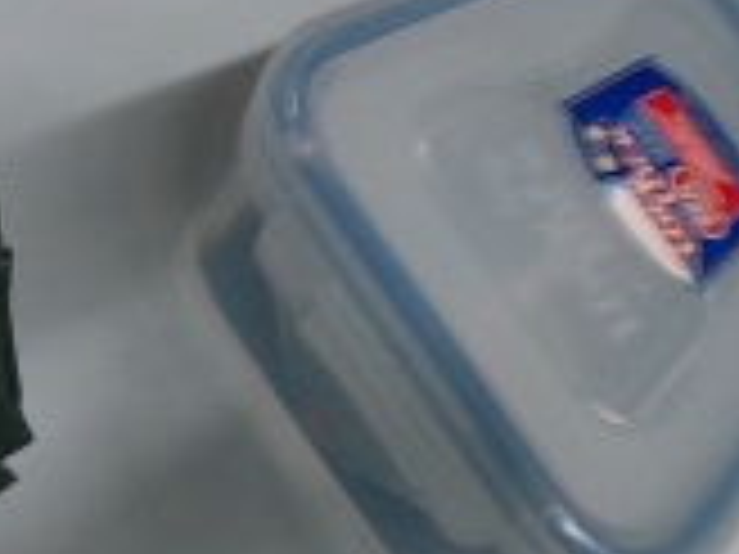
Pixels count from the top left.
Of pixel (x=227, y=299) and pixel (x=304, y=42), is the latter farther from the camera? No.
what is distance of pixel (x=177, y=11) to the camera
Tell me briefly. Maybe 0.185m.
distance camera pixel (x=592, y=78)
Answer in a sentence. I'd estimate 0.158m.
In this picture, how far from the camera is pixel (x=484, y=186)? Tell me briefly. About 0.137m from the camera.
Along the camera's viewing axis, how much farther is pixel (x=209, y=222) than pixel (x=547, y=326)? Tell me briefly. Roughly 0.038m.
Kindly provide the distance between pixel (x=177, y=11) and pixel (x=227, y=299). Tell me briefly. About 0.061m.
